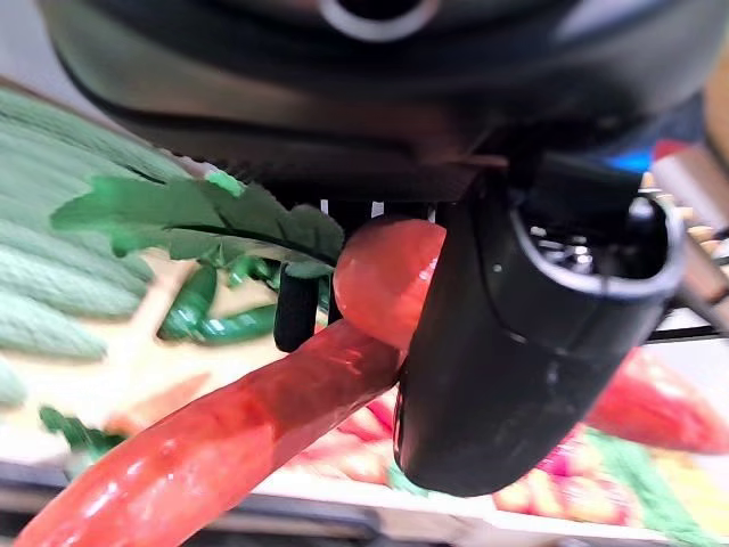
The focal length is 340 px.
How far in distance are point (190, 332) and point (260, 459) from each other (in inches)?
13.40

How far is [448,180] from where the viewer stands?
0.07m

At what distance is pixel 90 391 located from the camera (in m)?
0.28

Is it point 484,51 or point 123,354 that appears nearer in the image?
point 484,51

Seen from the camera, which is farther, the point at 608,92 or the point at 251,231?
the point at 251,231

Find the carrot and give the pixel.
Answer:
(229, 446)

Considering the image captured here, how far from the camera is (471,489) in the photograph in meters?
0.08

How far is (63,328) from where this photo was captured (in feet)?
0.96

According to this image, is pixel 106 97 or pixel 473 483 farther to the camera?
pixel 473 483

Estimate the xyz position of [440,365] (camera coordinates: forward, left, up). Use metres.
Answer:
(0.062, -0.010, -0.014)

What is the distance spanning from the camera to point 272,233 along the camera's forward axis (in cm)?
9.7

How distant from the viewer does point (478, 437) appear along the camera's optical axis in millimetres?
65

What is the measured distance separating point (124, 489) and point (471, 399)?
7.6cm

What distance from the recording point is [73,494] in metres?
0.07

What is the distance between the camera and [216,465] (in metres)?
0.08

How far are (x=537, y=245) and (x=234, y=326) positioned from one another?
0.42m

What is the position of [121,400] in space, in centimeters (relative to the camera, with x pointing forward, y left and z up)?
(27.7, 20.9, -9.2)

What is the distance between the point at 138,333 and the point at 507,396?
0.39 metres
